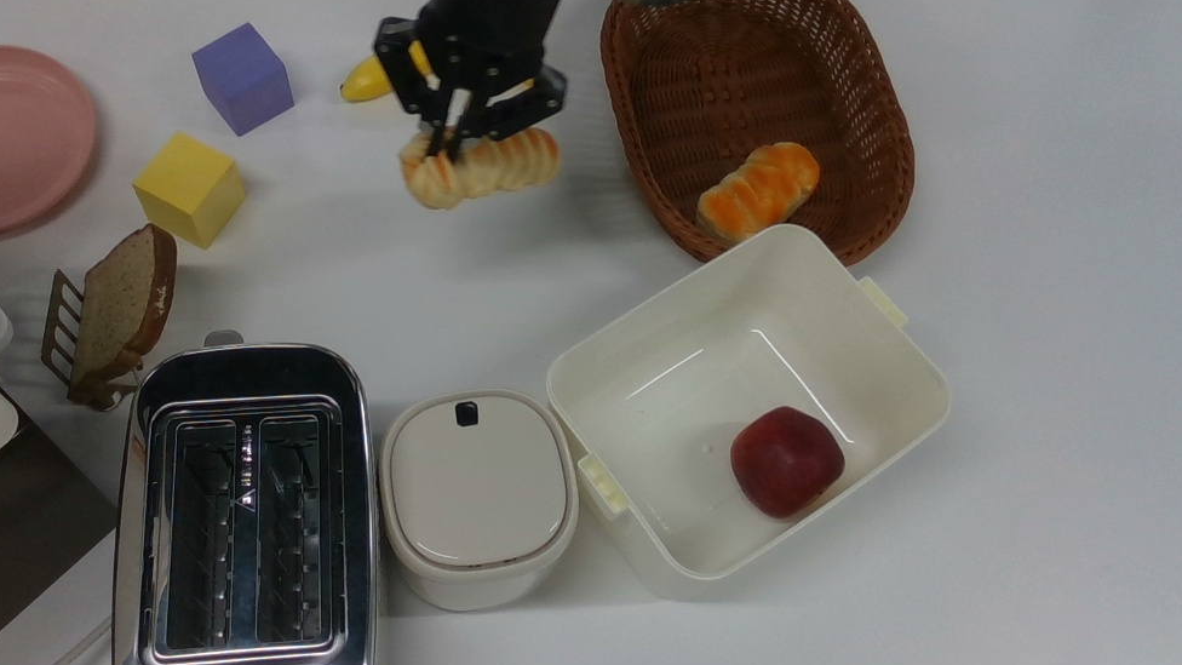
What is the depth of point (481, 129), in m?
0.725
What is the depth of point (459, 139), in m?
0.730
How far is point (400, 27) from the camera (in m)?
0.678
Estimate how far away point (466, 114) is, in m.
0.711
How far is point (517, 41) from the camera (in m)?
0.638
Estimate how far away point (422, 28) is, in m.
0.667
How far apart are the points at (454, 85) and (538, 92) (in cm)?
5.4
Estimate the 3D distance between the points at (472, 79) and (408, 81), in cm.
4.2
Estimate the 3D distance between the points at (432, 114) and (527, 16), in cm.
11.6
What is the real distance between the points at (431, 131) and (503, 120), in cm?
5.1
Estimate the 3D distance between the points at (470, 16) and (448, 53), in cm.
4.6
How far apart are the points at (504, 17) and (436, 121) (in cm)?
11.4
